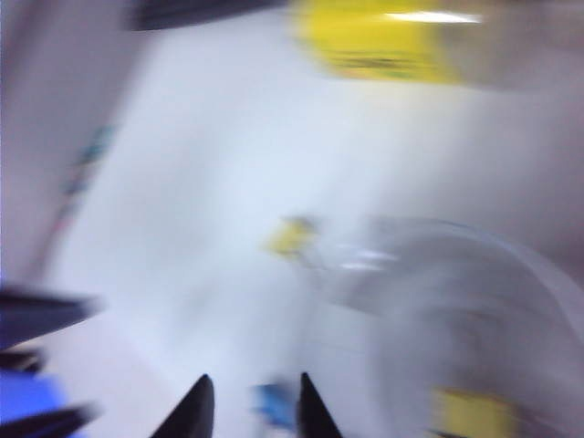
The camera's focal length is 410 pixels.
What is the two-direction offset between the gripper axis and the yellow label near (368, 38) in inches?
Translate 1.6 inches to the right and 1.9 inches up.

What's the distance from my viewpoint to the yellow label near (368, 38) in inches?
8.3 inches.

